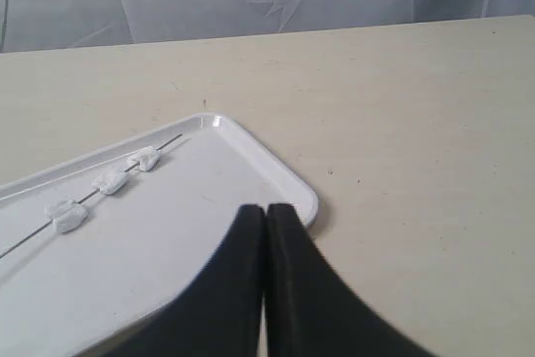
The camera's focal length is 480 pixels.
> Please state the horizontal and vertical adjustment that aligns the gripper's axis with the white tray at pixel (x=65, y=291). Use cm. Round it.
left by 14 centimeters, down by 16 centimeters
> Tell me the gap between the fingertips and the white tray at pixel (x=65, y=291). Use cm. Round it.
27 centimeters
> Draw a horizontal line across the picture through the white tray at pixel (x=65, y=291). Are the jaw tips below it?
no
